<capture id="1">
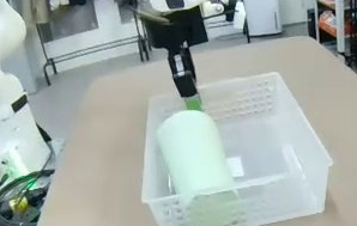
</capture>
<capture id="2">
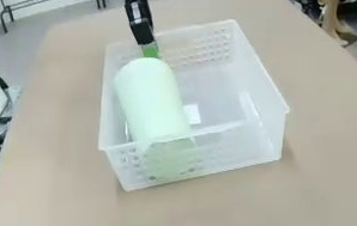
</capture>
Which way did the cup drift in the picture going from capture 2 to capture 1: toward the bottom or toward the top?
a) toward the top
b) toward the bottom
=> b
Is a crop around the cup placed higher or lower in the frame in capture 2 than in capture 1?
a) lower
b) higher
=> b
